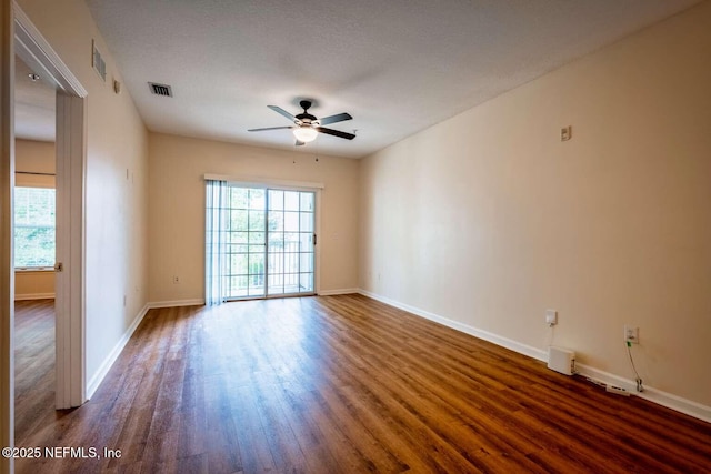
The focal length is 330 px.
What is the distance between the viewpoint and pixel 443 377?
2803mm

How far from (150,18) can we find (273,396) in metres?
3.00

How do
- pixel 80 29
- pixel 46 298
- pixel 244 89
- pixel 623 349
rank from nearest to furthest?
pixel 80 29
pixel 623 349
pixel 244 89
pixel 46 298

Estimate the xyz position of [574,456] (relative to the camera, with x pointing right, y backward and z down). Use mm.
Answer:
(1212, -1802, 1215)

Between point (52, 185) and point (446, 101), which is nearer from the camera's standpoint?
point (446, 101)

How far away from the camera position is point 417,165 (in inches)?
202

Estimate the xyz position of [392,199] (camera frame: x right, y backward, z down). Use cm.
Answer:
(66, -574, -66)

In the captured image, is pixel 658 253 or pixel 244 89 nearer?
pixel 658 253

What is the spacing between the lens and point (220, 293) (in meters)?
5.61

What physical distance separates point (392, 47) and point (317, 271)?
4.51 meters

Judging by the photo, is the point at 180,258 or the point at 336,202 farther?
the point at 336,202

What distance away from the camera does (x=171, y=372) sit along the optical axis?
2.85 metres

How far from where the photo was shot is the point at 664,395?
2.38 meters

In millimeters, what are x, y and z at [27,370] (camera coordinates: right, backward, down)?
(-2856, -2838, 1160)

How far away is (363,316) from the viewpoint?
191 inches

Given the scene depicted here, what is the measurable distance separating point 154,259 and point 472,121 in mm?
5191

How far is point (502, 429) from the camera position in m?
2.06

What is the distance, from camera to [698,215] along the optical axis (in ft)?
7.36

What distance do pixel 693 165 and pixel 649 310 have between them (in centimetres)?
108

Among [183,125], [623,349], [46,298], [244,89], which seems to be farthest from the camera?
[46,298]

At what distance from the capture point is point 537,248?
10.8 feet

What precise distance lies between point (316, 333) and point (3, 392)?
287 cm

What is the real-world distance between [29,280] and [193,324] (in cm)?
389
